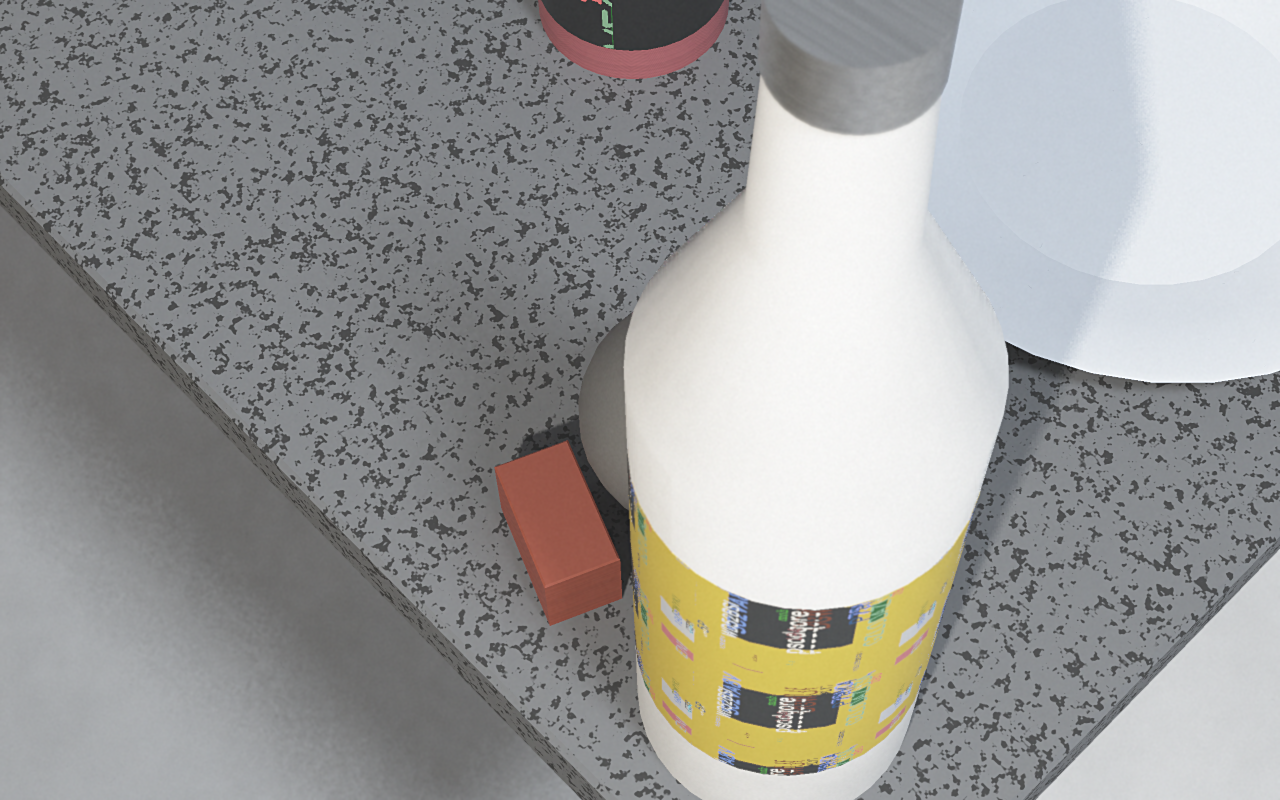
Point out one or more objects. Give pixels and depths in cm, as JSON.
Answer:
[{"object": "bottle", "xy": [809, 421], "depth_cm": 37.5}]

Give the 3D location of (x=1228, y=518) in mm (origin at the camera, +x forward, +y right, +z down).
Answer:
(596, 169, 34)

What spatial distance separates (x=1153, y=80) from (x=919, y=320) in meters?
0.33

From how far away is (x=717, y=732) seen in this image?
50.5cm

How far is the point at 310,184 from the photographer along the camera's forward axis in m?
0.66

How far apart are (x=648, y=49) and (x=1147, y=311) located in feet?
0.58

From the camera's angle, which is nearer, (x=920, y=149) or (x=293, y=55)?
(x=920, y=149)

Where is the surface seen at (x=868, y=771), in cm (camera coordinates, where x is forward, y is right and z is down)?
(54.3, 6.0, 9.7)

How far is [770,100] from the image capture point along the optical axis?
32.4 cm

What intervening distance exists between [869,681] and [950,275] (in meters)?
0.13

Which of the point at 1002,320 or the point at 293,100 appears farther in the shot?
the point at 293,100

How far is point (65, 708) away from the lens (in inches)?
50.73

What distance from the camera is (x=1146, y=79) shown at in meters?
0.66

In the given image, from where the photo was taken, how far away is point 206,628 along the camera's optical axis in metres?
1.31

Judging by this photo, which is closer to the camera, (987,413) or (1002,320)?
(987,413)

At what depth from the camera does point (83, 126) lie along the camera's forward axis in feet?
2.19

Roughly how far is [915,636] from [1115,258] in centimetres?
21.1

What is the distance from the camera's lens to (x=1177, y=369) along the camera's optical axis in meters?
0.60
